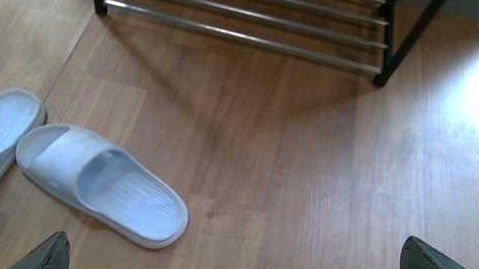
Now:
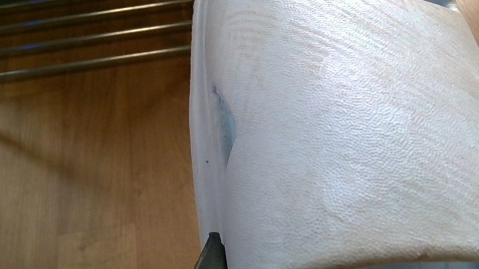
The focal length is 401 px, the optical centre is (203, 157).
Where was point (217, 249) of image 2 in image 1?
on the gripper
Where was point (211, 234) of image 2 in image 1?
on the gripper
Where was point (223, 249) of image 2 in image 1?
on the gripper
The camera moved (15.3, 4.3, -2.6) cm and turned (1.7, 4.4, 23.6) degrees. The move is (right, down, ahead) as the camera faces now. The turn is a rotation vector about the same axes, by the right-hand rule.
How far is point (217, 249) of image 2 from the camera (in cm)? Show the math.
Same point in image 1: it moves with the camera, so can't triangulate
Depth: about 8.0 cm
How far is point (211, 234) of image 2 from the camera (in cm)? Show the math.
Same point in image 1: it moves with the camera, so can't triangulate
Depth: about 8.6 cm
